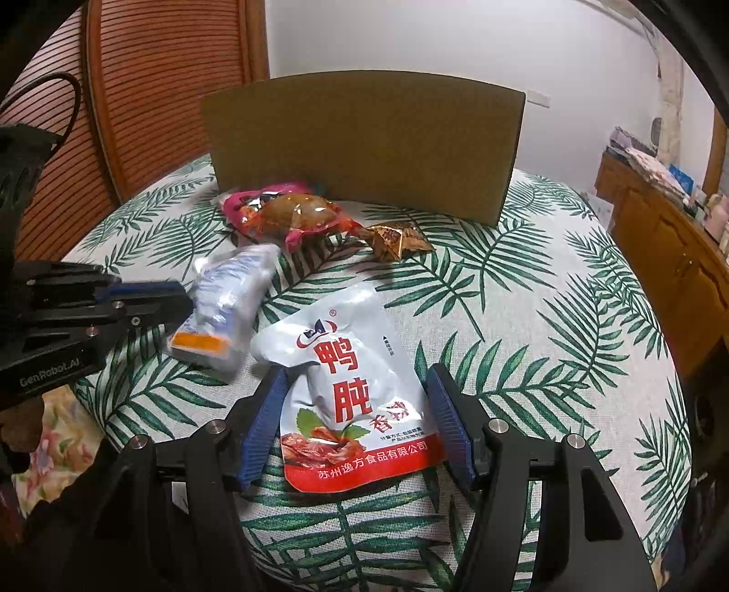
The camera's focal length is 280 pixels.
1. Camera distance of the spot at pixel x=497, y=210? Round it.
20 centimetres
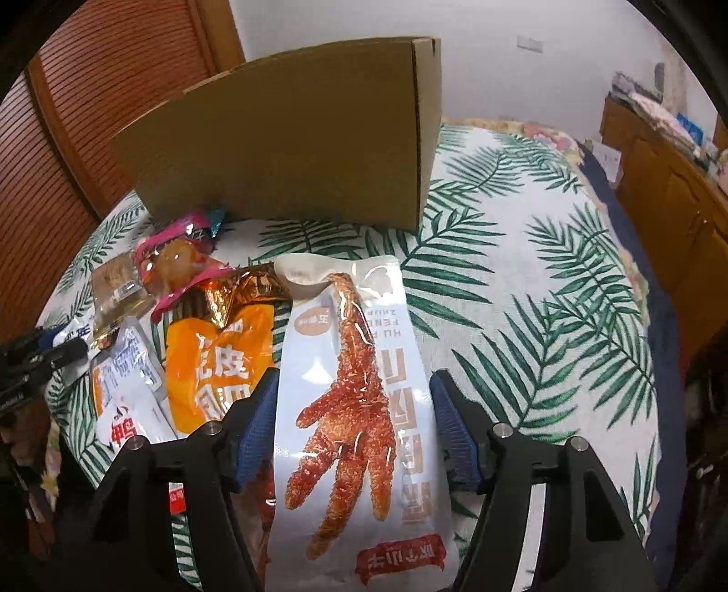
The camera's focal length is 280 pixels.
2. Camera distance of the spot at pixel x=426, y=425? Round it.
10 centimetres
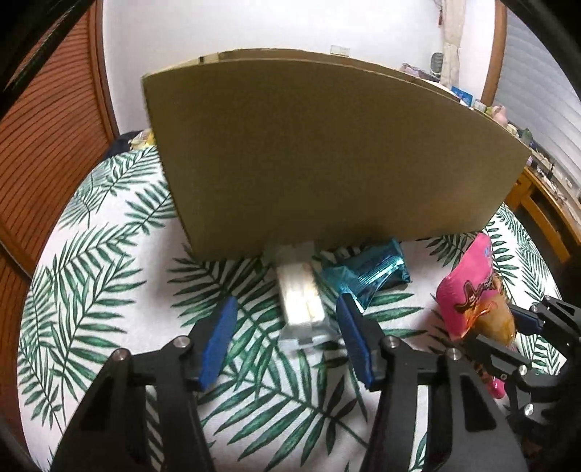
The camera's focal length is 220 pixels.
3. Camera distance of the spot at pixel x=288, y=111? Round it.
8 centimetres
